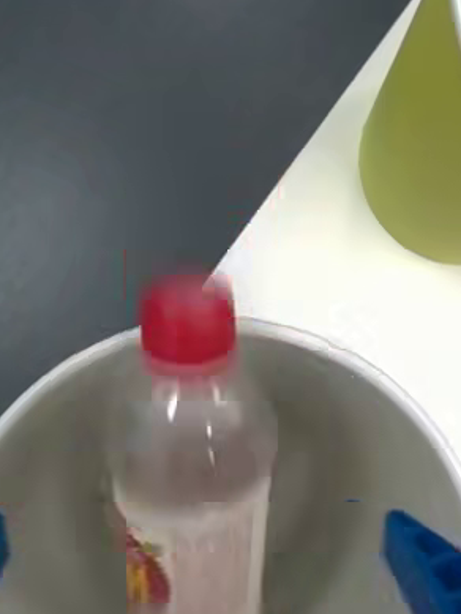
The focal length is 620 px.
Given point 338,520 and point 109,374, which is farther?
point 338,520

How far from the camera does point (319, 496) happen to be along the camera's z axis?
0.412 meters

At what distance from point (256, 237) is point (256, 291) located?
0.132 feet

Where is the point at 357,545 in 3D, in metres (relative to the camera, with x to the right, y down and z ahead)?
(0.072, 0.136, 0.347)

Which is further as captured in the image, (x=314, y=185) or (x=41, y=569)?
(x=314, y=185)

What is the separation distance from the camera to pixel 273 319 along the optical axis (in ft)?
1.529

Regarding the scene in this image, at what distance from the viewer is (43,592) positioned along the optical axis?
0.989 ft

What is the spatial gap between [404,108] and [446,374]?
217 millimetres

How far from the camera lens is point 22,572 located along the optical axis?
11.30 inches

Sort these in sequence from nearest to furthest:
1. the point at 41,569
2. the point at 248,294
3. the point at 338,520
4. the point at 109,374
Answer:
1. the point at 109,374
2. the point at 41,569
3. the point at 338,520
4. the point at 248,294

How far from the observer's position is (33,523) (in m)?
0.306

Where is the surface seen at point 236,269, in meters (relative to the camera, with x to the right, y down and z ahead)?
(0.004, -0.028, 0.468)

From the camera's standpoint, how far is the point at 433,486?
0.246 meters

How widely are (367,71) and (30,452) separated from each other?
0.374 meters

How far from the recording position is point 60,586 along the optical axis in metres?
0.326

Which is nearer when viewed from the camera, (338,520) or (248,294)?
(338,520)

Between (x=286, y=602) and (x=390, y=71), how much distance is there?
1.066 feet

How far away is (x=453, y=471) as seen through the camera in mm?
232

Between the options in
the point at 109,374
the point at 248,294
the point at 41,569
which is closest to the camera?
the point at 109,374

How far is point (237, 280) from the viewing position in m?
0.467

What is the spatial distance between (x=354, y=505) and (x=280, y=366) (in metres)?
0.124

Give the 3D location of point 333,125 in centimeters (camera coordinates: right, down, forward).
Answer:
(7.7, -13.6, 48.2)

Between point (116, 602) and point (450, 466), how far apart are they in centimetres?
23.7
